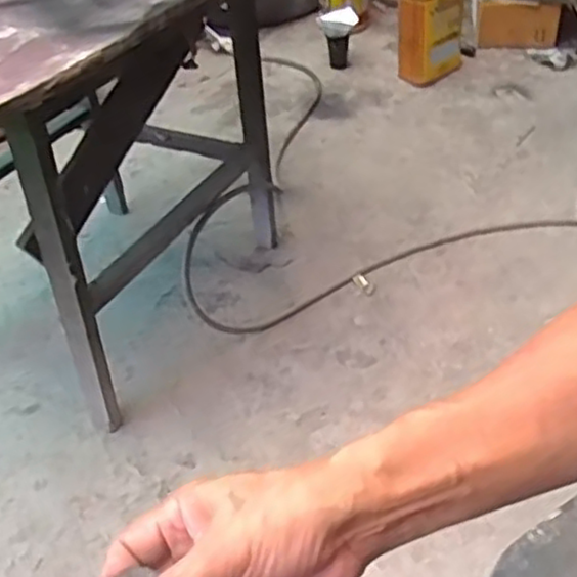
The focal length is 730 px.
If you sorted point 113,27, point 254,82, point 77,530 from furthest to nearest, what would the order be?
point 254,82, point 77,530, point 113,27

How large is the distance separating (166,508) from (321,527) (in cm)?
8.5

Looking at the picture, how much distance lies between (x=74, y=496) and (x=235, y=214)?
2.558 ft

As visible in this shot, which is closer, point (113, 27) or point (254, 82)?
point (113, 27)

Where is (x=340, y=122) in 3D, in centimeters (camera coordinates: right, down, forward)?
(14.4, -46.5, 201.8)

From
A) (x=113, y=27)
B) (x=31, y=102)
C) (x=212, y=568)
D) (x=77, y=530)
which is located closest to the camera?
(x=212, y=568)

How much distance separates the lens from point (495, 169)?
1.767 metres

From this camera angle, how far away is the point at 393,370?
4.320ft

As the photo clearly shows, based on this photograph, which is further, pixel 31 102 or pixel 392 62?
pixel 392 62

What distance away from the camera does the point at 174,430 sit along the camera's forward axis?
1228mm

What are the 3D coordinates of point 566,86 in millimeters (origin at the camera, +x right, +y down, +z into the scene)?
(768, -560, 2000)

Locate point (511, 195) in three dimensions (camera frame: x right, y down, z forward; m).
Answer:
(0.516, -0.216, 1.683)

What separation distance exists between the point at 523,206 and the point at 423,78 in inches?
25.99

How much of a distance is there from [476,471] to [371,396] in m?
0.912

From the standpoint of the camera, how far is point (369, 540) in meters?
0.367

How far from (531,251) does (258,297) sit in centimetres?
57.6

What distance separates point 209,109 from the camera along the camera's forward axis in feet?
6.820

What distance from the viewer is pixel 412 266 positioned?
152.4cm

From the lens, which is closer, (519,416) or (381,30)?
(519,416)

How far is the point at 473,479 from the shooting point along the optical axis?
37.3 centimetres

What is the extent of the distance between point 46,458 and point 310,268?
65.8cm

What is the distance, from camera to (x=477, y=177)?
174.4 cm

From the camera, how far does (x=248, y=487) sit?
0.366 m
